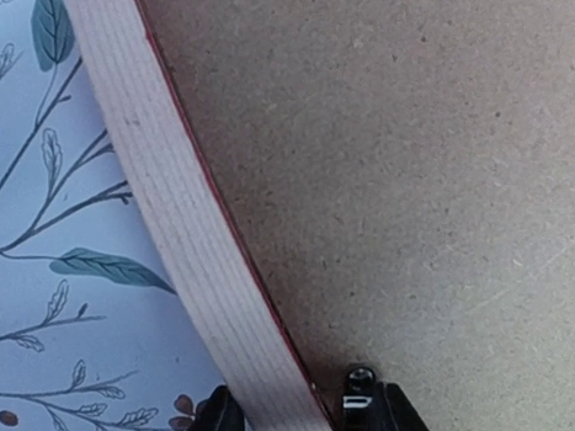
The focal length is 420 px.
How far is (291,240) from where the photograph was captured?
9.6 centimetres

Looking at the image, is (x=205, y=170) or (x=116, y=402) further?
(x=116, y=402)

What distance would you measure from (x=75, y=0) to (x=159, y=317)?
8.0 centimetres

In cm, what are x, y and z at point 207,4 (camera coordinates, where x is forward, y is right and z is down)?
(9.3, -2.0, -5.2)

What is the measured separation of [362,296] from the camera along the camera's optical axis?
0.097m

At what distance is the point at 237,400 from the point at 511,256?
7.7 centimetres

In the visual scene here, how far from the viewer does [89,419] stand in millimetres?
103

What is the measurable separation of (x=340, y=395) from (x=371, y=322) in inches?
0.82

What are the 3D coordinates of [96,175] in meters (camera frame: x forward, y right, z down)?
(0.101, -0.049, -0.010)

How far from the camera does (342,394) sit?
98 millimetres

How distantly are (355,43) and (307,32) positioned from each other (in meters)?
0.012

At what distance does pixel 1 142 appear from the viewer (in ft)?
0.323

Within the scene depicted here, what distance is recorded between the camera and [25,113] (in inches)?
3.88

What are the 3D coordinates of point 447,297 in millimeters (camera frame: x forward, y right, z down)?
(98, 40, 21)

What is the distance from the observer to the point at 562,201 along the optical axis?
9.9 centimetres

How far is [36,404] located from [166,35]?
4.35 inches

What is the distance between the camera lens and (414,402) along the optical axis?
100mm

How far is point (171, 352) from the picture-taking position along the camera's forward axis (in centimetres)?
10.4

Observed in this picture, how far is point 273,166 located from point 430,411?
0.251 feet
